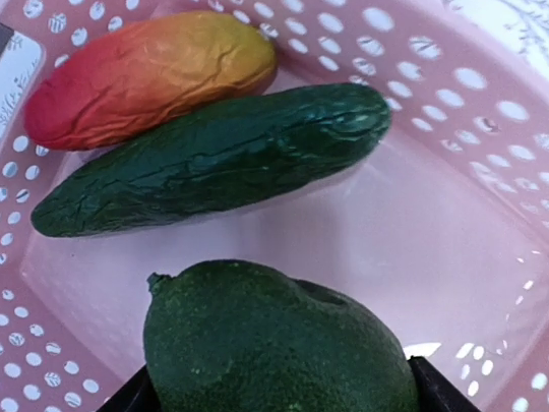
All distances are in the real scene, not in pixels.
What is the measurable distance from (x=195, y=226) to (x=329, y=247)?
0.204ft

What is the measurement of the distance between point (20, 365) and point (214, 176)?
0.14m

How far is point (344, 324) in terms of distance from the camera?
7.0 centimetres

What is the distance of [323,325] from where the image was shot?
0.07 meters

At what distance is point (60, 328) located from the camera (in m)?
0.17

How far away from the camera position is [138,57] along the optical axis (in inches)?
4.58

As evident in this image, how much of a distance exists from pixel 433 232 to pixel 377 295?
0.124 ft

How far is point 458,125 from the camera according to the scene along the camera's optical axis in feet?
0.34

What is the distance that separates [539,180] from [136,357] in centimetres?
20.1

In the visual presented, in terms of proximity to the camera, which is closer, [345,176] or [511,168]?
[511,168]

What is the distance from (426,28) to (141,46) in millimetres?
100

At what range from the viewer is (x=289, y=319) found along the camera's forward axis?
68mm

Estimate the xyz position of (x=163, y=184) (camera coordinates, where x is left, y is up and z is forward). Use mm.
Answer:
(40, 8, 122)

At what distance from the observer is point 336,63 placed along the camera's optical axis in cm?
12.4

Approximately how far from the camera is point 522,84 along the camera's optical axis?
6.5 centimetres

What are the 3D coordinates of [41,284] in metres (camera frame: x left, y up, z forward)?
(0.142, -0.048, 0.175)

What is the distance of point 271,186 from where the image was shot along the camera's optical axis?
12.2 cm

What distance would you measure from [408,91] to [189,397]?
10.9 centimetres

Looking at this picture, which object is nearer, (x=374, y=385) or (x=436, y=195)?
(x=374, y=385)

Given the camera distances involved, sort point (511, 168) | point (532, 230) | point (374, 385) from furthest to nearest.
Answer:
point (532, 230)
point (511, 168)
point (374, 385)

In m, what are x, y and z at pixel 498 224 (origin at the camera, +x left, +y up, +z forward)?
(-0.104, -0.009, 0.138)

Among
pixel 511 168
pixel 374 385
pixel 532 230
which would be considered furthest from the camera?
pixel 532 230

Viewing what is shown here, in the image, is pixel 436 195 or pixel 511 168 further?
pixel 436 195
